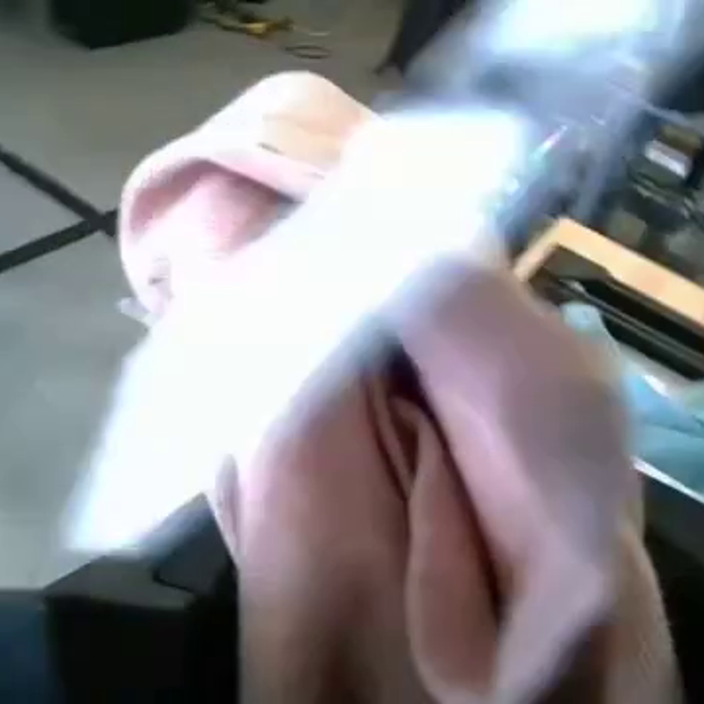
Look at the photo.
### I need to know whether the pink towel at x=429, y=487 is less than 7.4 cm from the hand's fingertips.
yes

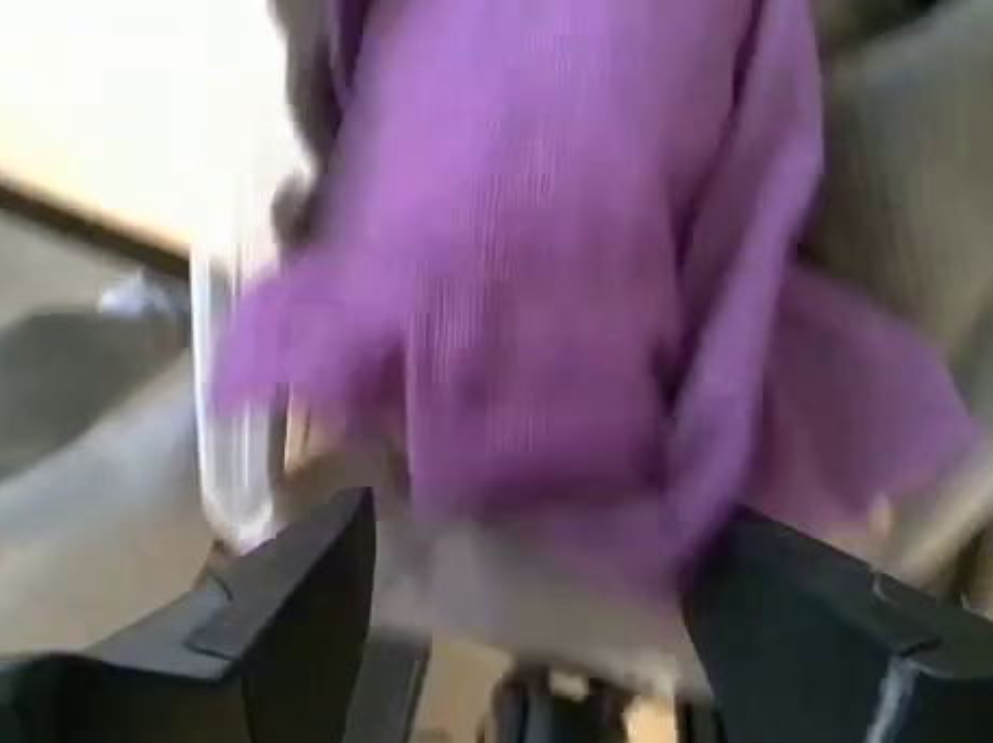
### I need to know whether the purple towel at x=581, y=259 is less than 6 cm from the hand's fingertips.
yes

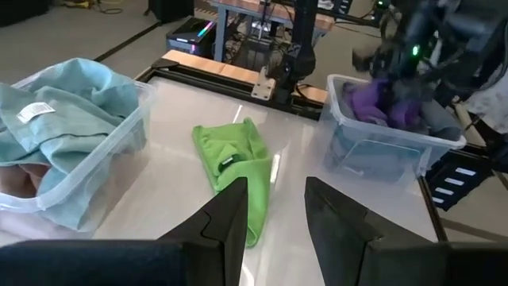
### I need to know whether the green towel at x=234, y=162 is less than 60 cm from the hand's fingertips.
yes

